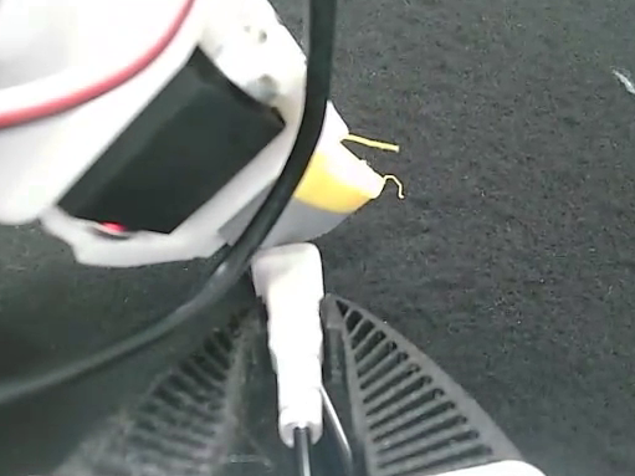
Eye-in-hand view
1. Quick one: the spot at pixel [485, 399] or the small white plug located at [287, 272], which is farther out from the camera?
The spot at pixel [485, 399]
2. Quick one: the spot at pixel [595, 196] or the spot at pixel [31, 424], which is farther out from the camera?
The spot at pixel [595, 196]
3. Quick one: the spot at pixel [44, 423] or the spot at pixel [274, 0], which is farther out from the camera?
The spot at pixel [274, 0]
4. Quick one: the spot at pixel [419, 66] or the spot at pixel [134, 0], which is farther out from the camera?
The spot at pixel [419, 66]
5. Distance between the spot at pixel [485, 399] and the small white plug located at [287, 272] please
4.0 inches
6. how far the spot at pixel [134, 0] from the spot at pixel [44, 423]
5.1 inches
